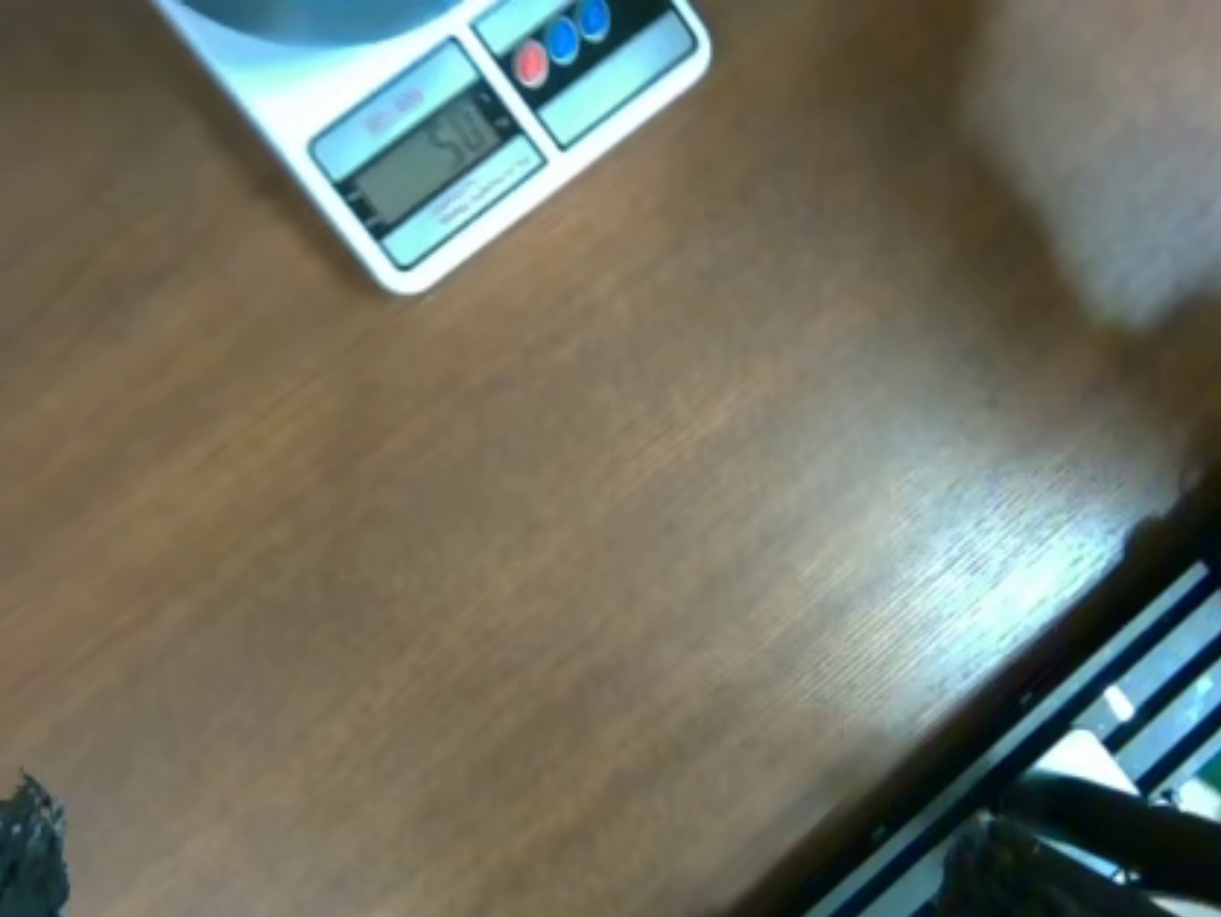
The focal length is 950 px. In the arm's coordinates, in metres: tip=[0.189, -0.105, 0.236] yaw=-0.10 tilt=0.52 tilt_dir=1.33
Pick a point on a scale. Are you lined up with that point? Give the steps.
Scale: pixel (430, 127)
Spot straight below the gripper: (460, 659)
Offset right in the picture ≈ -0.014 m
Offset up in the picture ≈ 0.187 m
Picture right, in the arm's axes = (cos(yaw), sin(yaw)) = (cos(-0.10), sin(-0.10)) = (0.995, -0.100)
Picture up, in the arm's axes = (-sin(yaw), cos(yaw)) = (0.100, 0.995)
Move = offset right × picture right + offset up × picture up = -0.014 × (0.995, -0.100) + 0.187 × (0.100, 0.995) = (0.005, 0.187) m
Target = tip + move = (0.189, -0.105) + (0.005, 0.187) = (0.194, 0.082) m
Distance to move = √(0.005² + 0.187²) = 0.187 m
Lined up (within 0.02 m)? 0.187 ≥ 0.02, so no
